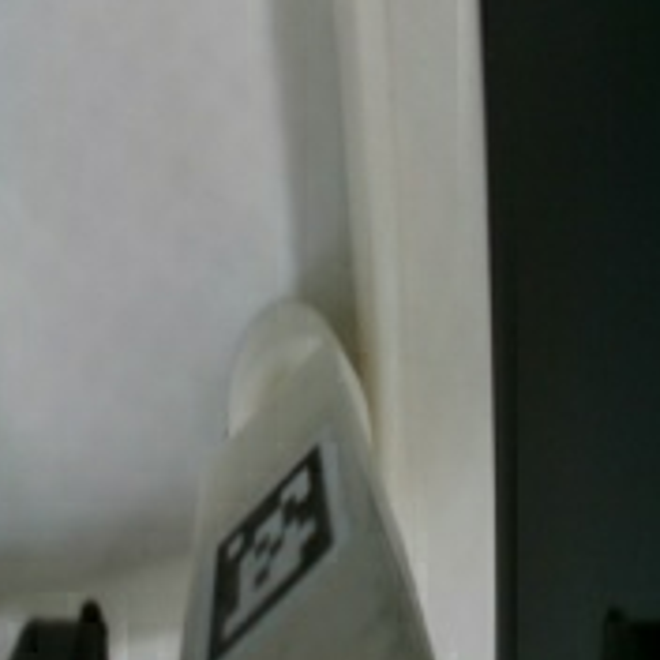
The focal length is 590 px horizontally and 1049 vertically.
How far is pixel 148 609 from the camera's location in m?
0.144

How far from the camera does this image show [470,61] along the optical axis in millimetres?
129

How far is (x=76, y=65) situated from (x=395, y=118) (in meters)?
0.075

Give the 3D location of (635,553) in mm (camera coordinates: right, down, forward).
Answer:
(93, 38, 182)

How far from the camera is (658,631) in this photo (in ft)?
0.254

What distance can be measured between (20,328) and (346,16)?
88mm

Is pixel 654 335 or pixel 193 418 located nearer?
pixel 193 418

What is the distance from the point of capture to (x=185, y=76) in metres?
0.143

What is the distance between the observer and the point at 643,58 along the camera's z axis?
16.6 centimetres

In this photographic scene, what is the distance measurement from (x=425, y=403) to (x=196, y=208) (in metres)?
0.062

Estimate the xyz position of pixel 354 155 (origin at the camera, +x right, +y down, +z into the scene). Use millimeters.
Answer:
(6, -22, 135)

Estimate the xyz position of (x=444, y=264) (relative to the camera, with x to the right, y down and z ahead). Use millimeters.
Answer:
(26, -8, 133)

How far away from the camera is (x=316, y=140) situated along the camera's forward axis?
149 millimetres

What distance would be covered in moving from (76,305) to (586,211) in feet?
0.446

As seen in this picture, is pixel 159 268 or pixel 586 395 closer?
pixel 159 268

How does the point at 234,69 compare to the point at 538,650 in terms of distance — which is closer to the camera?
the point at 234,69

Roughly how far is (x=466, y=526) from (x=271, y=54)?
80mm

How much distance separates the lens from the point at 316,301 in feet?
0.503

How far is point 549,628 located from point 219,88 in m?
0.130

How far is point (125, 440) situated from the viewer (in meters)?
0.148

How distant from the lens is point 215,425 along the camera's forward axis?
15.2 cm
